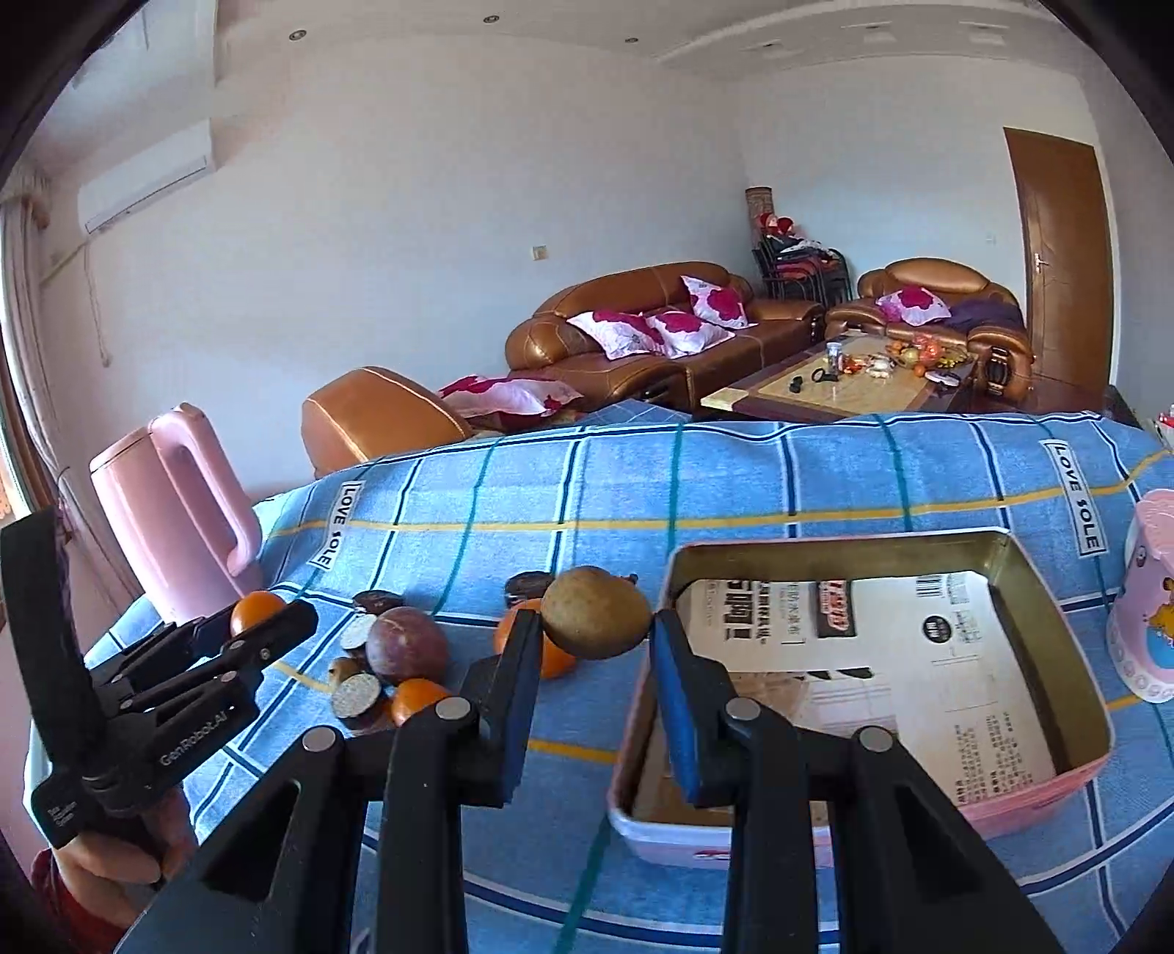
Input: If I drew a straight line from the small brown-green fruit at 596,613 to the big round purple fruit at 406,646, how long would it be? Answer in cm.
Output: 15.3
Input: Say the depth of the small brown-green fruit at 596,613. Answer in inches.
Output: 4.5
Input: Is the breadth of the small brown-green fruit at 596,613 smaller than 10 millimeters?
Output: nope
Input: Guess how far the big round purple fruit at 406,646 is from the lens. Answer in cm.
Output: 21.8
